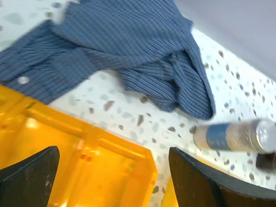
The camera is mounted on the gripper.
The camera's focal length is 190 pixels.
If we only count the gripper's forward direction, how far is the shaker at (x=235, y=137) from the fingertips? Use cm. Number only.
12.3

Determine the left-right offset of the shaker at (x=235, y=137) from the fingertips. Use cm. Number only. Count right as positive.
21.0

